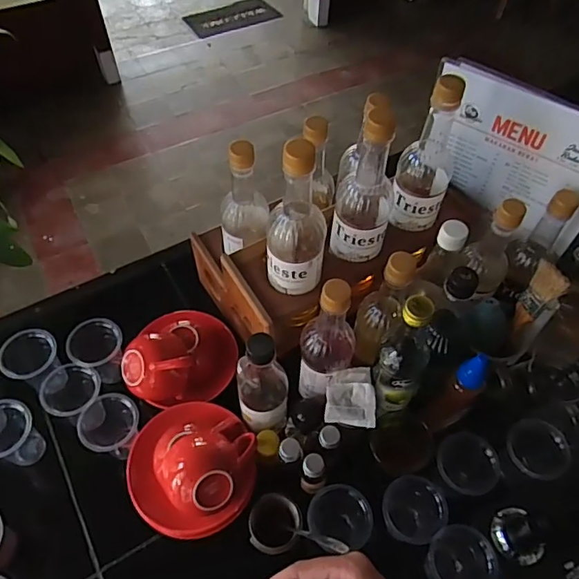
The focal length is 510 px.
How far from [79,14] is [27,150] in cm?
63.7

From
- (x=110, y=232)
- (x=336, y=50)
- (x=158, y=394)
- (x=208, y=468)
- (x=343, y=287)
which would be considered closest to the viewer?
(x=343, y=287)

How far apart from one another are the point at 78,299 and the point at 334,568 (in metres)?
0.612

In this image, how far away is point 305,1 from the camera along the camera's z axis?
2.570 m

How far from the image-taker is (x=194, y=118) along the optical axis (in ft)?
7.613

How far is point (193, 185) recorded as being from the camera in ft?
6.772

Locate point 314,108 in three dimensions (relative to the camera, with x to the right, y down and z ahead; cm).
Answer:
(11.3, -83.4, 233.4)

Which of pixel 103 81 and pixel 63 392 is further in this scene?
pixel 103 81

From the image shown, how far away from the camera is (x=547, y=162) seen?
59.0 cm

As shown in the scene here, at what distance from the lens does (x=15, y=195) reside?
2031 millimetres

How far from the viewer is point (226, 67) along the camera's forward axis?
97.51 inches

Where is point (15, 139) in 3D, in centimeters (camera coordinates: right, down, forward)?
(-122.4, -66.8, 225.8)

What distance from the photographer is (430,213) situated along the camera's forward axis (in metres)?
0.640

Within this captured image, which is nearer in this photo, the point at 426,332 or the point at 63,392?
the point at 426,332

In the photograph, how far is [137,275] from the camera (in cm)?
85.8

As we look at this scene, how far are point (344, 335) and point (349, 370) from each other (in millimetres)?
54

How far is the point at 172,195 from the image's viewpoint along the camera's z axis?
203.6 cm

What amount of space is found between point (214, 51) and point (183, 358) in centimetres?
228.1

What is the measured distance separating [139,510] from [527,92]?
662 millimetres

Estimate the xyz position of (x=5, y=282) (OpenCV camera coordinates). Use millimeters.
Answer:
(-1038, -26, 1844)

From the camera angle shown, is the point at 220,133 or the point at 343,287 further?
the point at 220,133

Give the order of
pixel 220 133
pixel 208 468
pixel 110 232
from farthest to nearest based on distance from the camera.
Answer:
pixel 220 133 → pixel 110 232 → pixel 208 468

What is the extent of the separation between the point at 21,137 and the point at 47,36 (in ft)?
1.485
